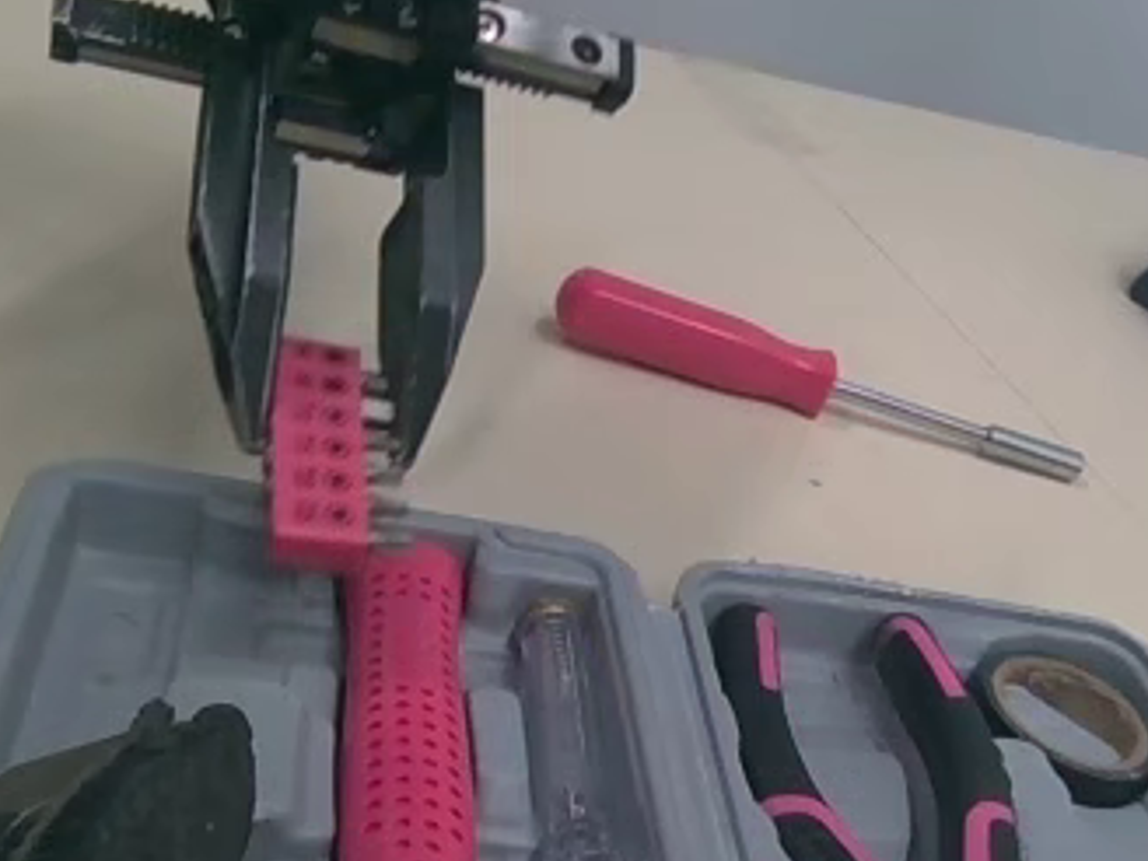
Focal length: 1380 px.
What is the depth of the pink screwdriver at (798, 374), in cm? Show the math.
Actual size: about 17.6 cm
Opposite edges: (554, 300), (1083, 461)
Size in the image = sqrt((1083 - 554)^2 + (461 - 300)^2) = 553 px
Distance = focal length * actual size / size in the image = 1380 * 17.6 / 553 = 43.9 cm
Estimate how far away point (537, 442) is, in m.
0.367
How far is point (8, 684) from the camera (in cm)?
22.0
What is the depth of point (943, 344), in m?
0.510
